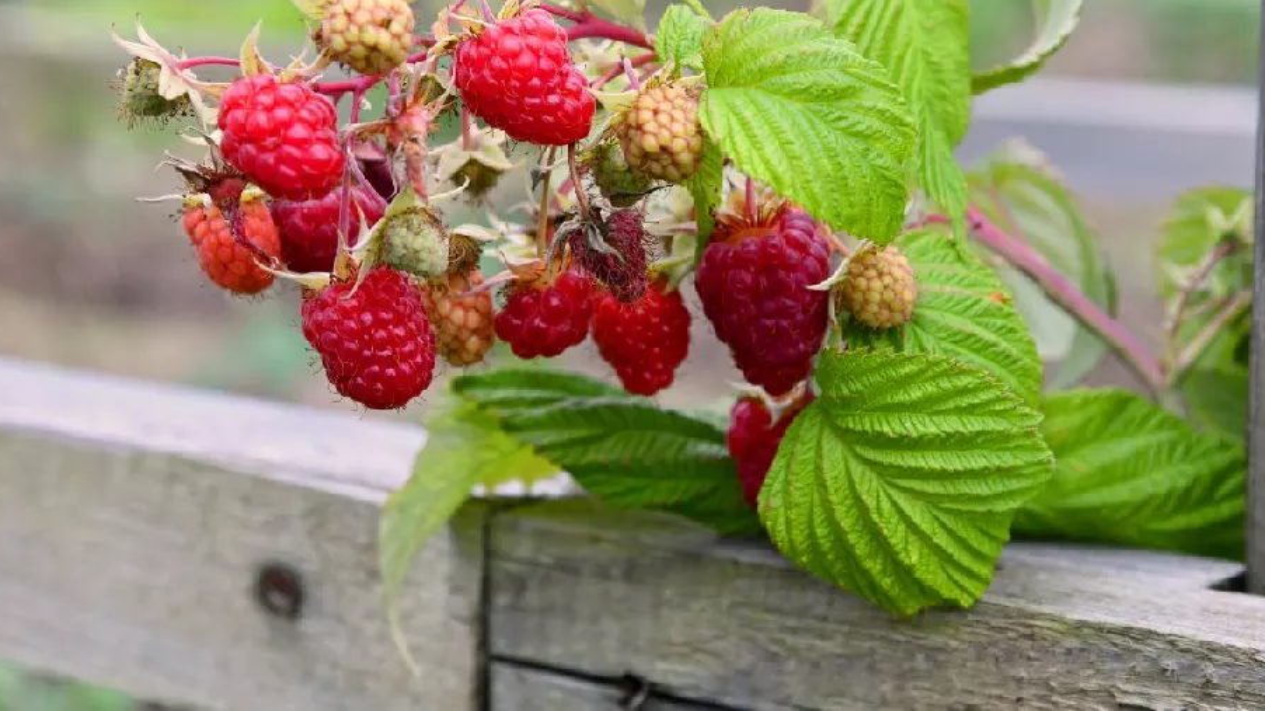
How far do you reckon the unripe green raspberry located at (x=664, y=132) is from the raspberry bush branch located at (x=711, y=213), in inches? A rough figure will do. Roughly 1 inch in a straight line.
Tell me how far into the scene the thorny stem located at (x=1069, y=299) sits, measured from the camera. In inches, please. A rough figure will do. Maybe 15 inches.
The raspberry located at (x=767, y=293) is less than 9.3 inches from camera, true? no
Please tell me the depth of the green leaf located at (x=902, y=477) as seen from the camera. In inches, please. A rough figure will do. The camera is 12 inches from the green leaf located at (x=902, y=477).
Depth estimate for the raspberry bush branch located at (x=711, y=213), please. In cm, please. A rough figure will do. It's about 31 centimetres away.
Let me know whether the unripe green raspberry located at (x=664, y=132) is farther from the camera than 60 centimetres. no
